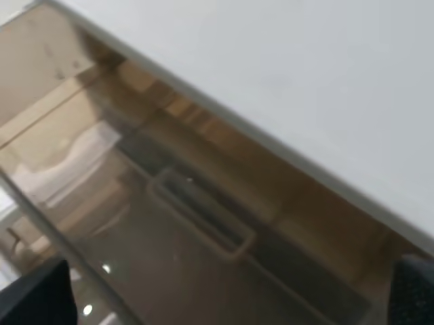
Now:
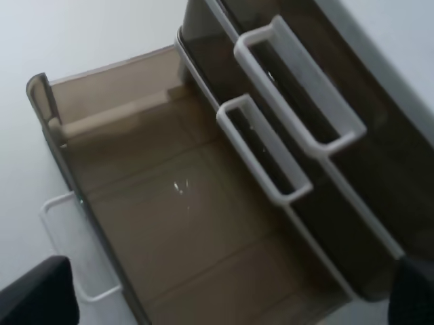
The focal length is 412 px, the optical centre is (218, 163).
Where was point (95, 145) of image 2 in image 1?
[68, 254]
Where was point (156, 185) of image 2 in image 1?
[135, 270]
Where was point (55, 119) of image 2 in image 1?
[23, 243]
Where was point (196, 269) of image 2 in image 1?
out of view
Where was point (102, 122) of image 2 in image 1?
[69, 229]
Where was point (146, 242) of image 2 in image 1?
out of view
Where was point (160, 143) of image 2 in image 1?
[128, 229]
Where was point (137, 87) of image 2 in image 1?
[91, 186]
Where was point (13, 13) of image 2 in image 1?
out of view
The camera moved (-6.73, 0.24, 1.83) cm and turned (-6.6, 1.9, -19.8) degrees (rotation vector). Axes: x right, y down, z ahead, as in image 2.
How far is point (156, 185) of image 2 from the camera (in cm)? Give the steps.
Match in image 1: (135, 270)
Lens distortion: small
Corrected for the turn = (135, 270) rotated by (6.6, -1.9, 19.8) degrees = (100, 186)
Parallax in x = 100 - 156 = -56 px
Pixels from centre = 100 - 218 = -118 px
Depth = (focal length × move right - pixels from centre × move ahead) / parallax = (412 × (-6.73) - (-118) × 1.83) / (-56) = (-2772.76 - (-215.94)) / (-56) = -2556.82 / (-56) = 45.7 cm
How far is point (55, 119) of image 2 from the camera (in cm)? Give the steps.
Match in image 1: (23, 243)
Lens distortion: small
Corrected for the turn = (23, 243) rotated by (6.6, -1.9, 19.8) degrees = (0, 123)
Parallax in x = 0 - 55 = -55 px
Pixels from centre = 0 - 218 = -218 px
Depth = (focal length × move right - pixels from centre × move ahead) / parallax = (412 × (-6.73) - (-218) × 1.83) / (-55) = (-2772.76 - (-398.94)) / (-55) = -2373.82 / (-55) = 43.2 cm
